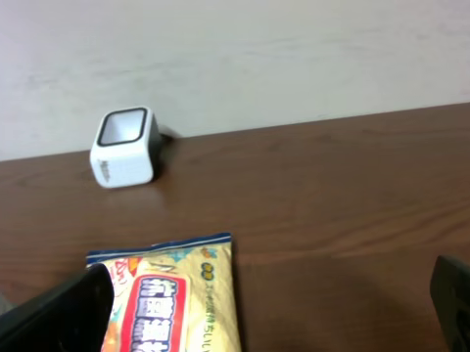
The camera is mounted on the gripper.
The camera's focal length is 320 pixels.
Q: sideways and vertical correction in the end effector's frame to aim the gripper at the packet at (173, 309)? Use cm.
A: Move the gripper 6.8 cm to the left and 11.7 cm down.
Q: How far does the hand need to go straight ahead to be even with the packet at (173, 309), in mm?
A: Roughly 99 mm.
